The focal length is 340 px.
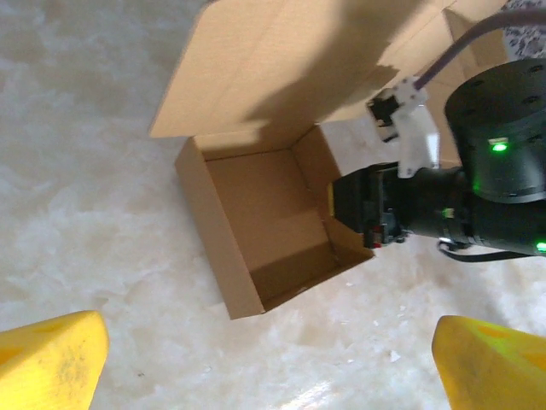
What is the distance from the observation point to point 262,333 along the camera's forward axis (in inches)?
12.72

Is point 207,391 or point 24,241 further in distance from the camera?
point 207,391

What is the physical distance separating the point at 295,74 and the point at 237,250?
0.135 meters

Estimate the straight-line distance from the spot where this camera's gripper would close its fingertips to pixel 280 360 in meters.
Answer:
0.255

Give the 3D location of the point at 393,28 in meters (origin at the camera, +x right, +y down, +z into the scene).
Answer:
(0.086, -0.121, 0.225)

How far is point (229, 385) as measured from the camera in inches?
11.66

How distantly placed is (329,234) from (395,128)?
0.149 meters

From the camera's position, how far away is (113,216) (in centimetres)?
29.6

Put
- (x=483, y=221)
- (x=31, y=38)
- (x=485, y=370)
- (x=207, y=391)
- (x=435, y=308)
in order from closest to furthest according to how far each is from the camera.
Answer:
(x=485, y=370) < (x=483, y=221) < (x=207, y=391) < (x=31, y=38) < (x=435, y=308)

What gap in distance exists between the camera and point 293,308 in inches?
13.57

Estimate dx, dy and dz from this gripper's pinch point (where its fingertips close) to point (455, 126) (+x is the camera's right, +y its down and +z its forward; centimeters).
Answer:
(10.2, -7.8, 8.8)

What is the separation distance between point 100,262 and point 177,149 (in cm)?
13.0

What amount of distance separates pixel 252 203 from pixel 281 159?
6.9cm

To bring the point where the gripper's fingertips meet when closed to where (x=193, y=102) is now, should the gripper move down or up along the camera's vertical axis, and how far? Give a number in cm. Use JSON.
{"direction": "up", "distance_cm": 10.2}

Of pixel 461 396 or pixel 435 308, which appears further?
pixel 435 308

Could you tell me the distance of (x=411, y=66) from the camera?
29.6 cm

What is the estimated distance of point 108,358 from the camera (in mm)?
264

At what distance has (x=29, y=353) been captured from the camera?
0.221ft

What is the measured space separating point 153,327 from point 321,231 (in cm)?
20.1

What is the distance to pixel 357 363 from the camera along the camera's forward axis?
1.174 feet

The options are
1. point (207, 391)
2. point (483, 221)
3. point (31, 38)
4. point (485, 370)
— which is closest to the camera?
point (485, 370)

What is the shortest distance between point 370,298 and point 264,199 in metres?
0.170

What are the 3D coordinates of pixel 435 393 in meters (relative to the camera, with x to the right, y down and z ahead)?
(0.198, 0.218, 0.391)

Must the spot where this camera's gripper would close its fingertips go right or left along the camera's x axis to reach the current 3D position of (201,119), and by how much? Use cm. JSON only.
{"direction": "left", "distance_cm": 4.8}

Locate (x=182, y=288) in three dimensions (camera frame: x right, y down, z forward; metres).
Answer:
(-0.076, 0.073, 0.304)

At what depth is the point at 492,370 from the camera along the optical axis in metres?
0.071
